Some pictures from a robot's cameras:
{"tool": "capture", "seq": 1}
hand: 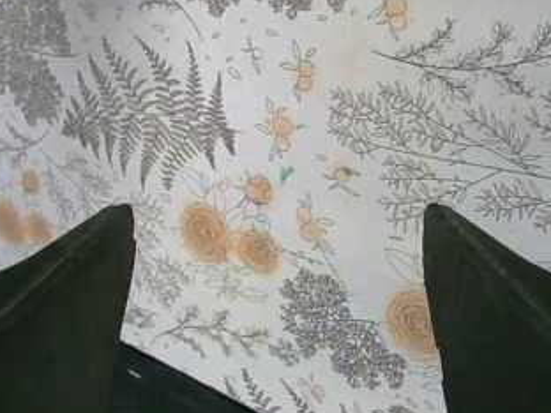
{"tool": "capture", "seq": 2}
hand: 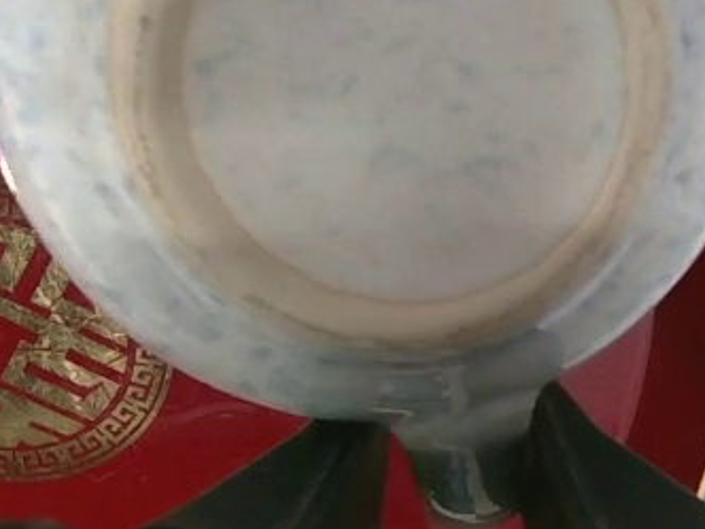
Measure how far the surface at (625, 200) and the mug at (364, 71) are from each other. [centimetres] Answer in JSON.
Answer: {"estimate_cm": 3.6}
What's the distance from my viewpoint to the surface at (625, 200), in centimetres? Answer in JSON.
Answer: {"estimate_cm": 10.0}
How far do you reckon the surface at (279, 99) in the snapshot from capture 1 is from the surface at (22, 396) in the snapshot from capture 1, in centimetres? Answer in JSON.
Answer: {"estimate_cm": 29.6}
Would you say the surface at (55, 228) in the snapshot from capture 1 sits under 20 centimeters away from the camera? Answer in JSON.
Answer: {"estimate": false}
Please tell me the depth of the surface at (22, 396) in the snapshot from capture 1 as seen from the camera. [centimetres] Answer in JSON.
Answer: {"estimate_cm": 9.1}
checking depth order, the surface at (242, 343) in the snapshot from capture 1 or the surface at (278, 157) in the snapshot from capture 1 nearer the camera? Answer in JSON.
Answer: {"estimate": "surface at (278, 157) in the snapshot from capture 1"}
